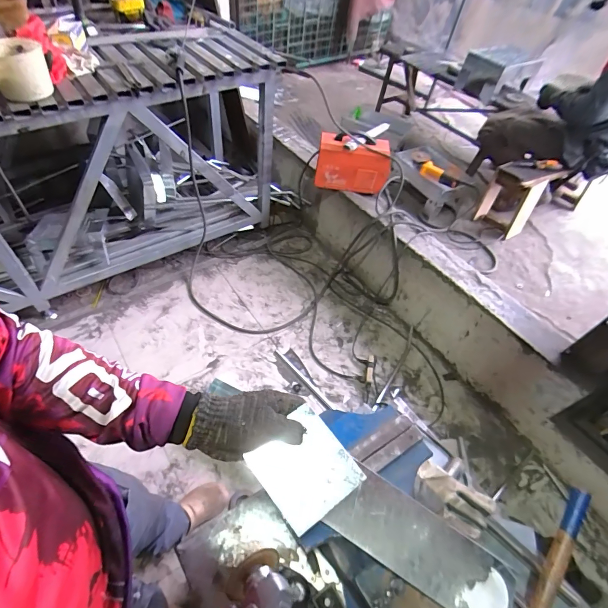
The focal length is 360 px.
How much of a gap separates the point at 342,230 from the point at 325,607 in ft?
5.42

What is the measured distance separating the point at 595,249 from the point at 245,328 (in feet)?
5.30

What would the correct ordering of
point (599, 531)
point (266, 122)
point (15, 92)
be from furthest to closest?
point (266, 122)
point (599, 531)
point (15, 92)

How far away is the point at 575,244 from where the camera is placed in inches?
69.17

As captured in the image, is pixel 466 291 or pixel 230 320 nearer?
pixel 466 291

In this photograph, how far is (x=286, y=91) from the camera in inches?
98.13

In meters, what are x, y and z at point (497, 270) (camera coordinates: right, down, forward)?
(0.817, -0.134, 1.626)

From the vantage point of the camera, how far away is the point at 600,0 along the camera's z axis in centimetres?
151.6

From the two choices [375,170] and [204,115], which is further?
[204,115]

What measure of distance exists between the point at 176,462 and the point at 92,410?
1016mm

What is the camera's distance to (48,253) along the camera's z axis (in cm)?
145.8

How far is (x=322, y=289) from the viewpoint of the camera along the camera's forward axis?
1.83 m

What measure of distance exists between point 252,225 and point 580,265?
152.4 cm

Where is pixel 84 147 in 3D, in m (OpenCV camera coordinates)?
(-1.261, -0.891, 2.008)

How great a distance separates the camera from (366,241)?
1696 millimetres

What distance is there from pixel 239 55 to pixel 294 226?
0.88 m

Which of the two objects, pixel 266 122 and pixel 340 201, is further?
pixel 340 201

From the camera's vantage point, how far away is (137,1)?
4.711 ft

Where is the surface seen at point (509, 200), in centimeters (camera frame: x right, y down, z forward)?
(97.4, -49.1, 185.7)

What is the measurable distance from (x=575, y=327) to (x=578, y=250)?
0.47 m

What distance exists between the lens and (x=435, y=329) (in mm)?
1594

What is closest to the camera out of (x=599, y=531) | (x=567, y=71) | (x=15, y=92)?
(x=15, y=92)

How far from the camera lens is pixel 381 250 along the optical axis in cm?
166.2
